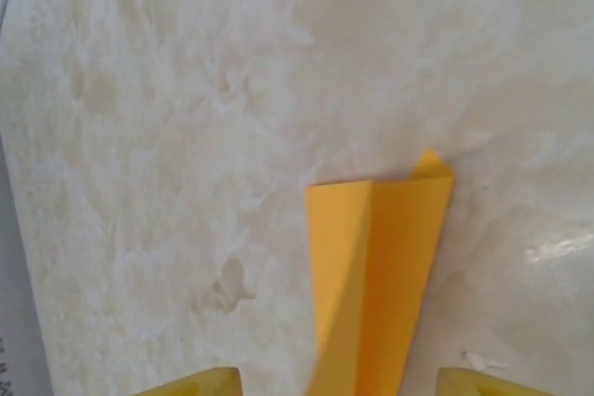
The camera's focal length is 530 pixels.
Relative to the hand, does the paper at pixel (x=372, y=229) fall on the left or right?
right
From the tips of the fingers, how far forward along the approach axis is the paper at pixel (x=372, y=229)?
9.9 cm
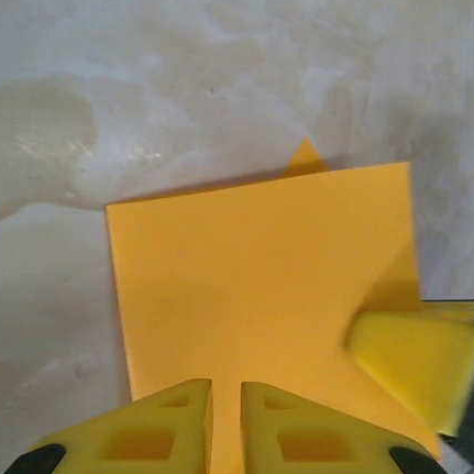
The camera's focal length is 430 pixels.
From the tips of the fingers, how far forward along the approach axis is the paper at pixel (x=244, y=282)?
4.1 cm
